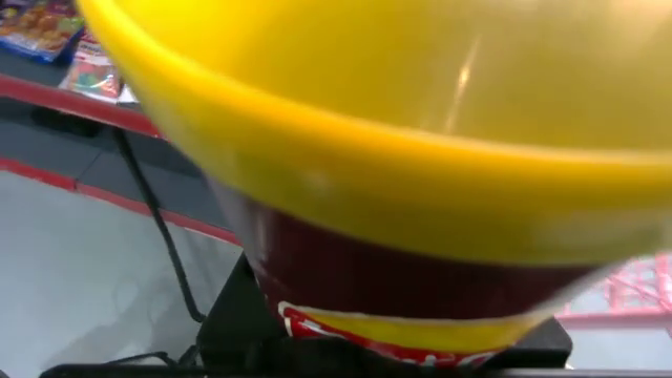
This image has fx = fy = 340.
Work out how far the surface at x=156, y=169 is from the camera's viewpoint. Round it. Around 42 in.
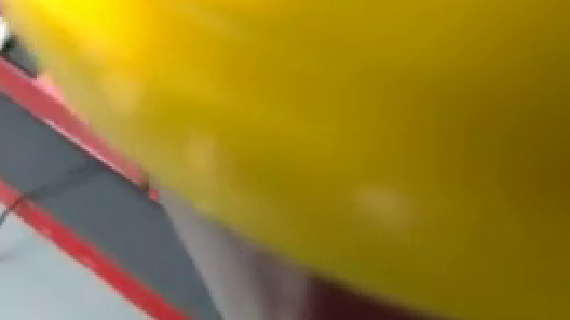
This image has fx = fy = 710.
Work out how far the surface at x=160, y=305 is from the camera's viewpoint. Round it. Around 48 in.
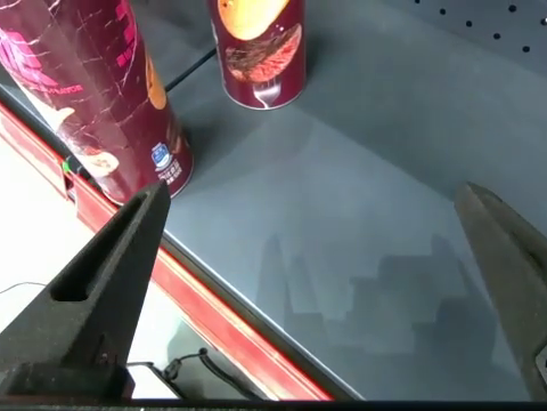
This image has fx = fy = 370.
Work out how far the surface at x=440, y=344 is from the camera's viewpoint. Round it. Around 8 in.
